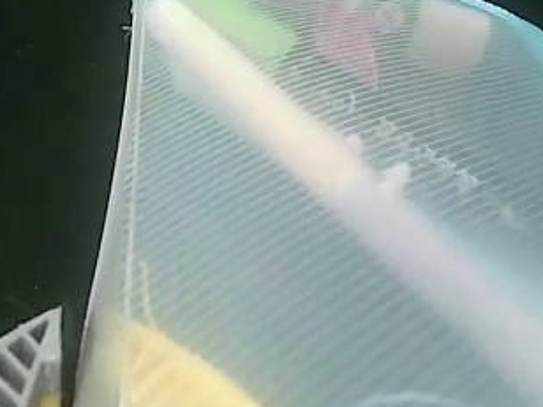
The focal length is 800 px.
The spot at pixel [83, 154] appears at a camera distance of 9.2 inches.
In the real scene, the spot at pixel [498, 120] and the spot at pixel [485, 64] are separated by 0.7 inches, point to point.
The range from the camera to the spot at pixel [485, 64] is 9.8 inches.
